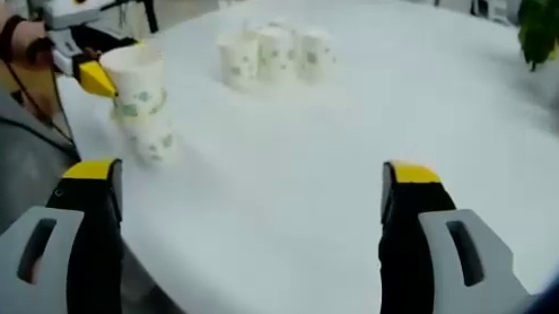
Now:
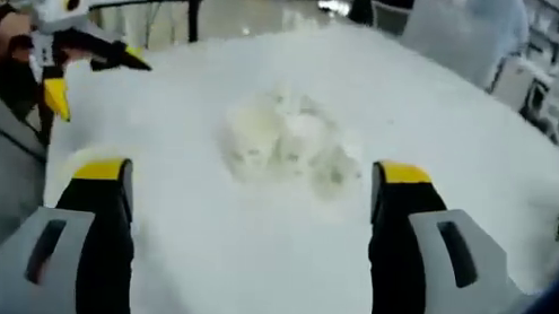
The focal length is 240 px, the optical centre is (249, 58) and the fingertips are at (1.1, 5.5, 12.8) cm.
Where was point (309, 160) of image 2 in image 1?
[288, 55]
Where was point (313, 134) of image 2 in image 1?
[285, 35]
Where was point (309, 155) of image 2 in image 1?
[287, 50]
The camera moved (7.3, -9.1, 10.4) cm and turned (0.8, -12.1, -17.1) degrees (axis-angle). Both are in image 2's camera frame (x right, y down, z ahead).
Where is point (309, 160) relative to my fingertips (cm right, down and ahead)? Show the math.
Match in image 1: (288, 55)
Lens distortion: too large to triangulate
Depth ≈ 26.5 cm
Right of the camera ≈ 7.3 cm
Down from the camera ≈ 12.4 cm
Offset = (right, down, depth) - fingertips = (7.3, 12.4, 26.5) - (1.1, 5.5, 12.8) = (6.2, 6.9, 13.7) cm
Would the fingertips close on that exact spot? no
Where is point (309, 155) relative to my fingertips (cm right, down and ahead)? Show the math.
Match in image 1: (287, 50)
Lens distortion: too large to triangulate
Depth ≈ 26.2 cm
Right of the camera ≈ 7.2 cm
Down from the camera ≈ 11.5 cm
Offset = (right, down, depth) - fingertips = (7.2, 11.5, 26.2) - (1.1, 5.5, 12.8) = (6.1, 6.0, 13.4) cm
Would the fingertips close on that exact spot? no
